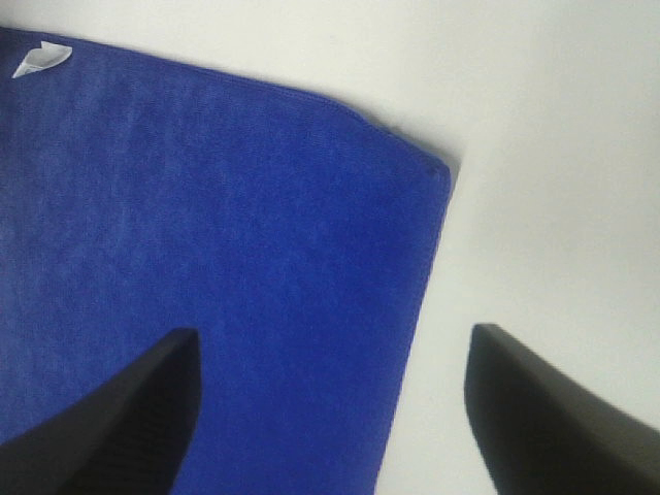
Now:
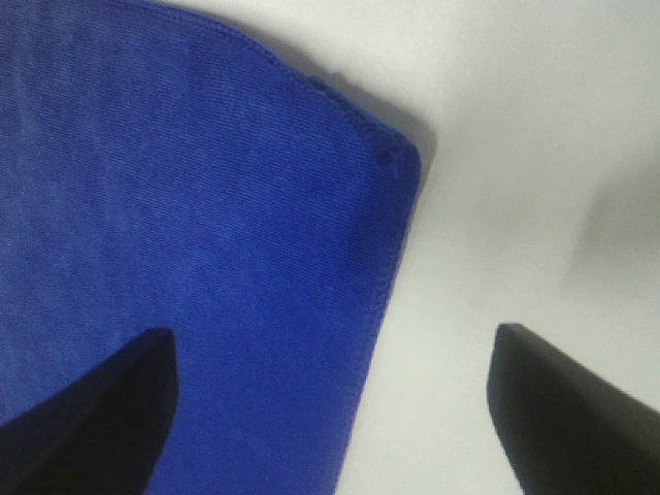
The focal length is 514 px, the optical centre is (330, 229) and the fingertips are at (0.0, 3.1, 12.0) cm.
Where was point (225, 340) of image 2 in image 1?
[308, 318]
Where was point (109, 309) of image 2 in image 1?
[217, 302]
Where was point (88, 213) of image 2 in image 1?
[209, 228]
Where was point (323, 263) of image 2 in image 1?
[383, 252]
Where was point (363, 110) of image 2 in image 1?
[415, 145]
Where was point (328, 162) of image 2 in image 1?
[388, 182]
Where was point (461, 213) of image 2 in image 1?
[478, 211]
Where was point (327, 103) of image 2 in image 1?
[390, 143]
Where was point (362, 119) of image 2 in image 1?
[416, 149]
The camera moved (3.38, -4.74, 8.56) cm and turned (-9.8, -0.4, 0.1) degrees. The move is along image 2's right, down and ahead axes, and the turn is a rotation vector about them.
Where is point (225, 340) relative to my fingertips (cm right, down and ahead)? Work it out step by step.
Match in image 1: (308, 318)
Lens distortion: small
Without the rotation = (308, 318) rotated by (9.8, 0.4, -0.1) degrees = (312, 229)
Parallax in y = 229 - 340 = -111 px
Pixels from centre = 229 - 229 = 0 px
Depth = (focal length * move down - pixels from centre * move ahead) / parallax = (514 * (-4.74) - 0 * 8.56) / (-111) = (-2436.36 - 0) / (-111) = -2436.36 / (-111) = 21.9 cm
Right of the camera = (x - centre x) * depth / focal length = (225 - 330) * 21.9 / 514 = -4.5 cm
Down from the camera = (y - centre y) * depth / focal length = (340 - 229) * 21.9 / 514 = 4.7 cm
From the fingertips = (right, down, depth) - fingertips = (-4.5, 4.7, 21.9) - (0.0, 3.1, 12.0) = (-4.5, 1.6, 9.9) cm
Between the fingers? no
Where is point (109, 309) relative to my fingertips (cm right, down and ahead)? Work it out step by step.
Match in image 1: (217, 302)
Lens distortion: small
Without the rotation = (217, 302) rotated by (9.8, 0.4, -0.1) degrees = (222, 214)
Parallax in x = 222 - 109 = 113 px
Pixels from centre = 222 - 330 = -108 px
Depth = (focal length * move right - pixels from centre * move ahead) / parallax = (514 * 3.38 - (-108) * 8.56) / 113 = (1737.32 - (-924.48)) / 113 = 2661.8 / 113 = 23.6 cm
Right of the camera = (x - centre x) * depth / focal length = (109 - 330) * 23.6 / 514 = -10.1 cm
Down from the camera = (y - centre y) * depth / focal length = (309 - 229) * 23.6 / 514 = 3.7 cm
From the fingertips = (right, down, depth) - fingertips = (-10.1, 3.7, 23.6) - (0.0, 3.1, 12.0) = (-10.1, 0.6, 11.6) cm
Between the fingers? no
